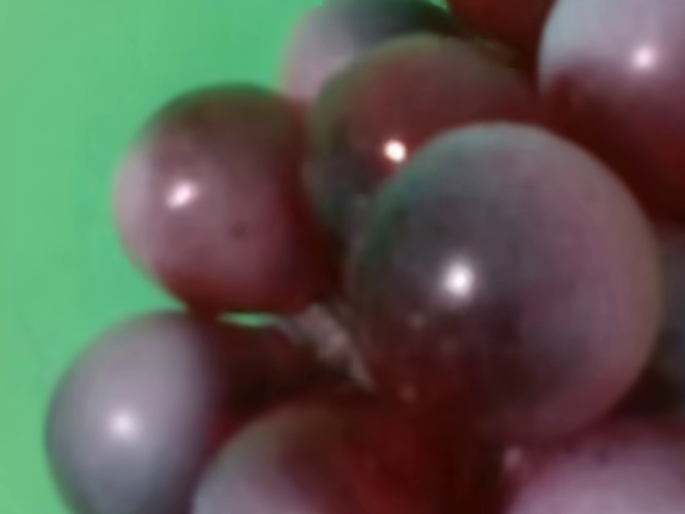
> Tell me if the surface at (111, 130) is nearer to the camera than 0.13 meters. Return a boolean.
false
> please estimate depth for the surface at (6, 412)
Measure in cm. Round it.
approx. 18 centimeters
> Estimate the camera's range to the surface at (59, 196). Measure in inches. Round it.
approx. 7 inches
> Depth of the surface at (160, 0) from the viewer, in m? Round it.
approx. 0.17 meters
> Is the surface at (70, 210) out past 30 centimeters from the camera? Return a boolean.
false
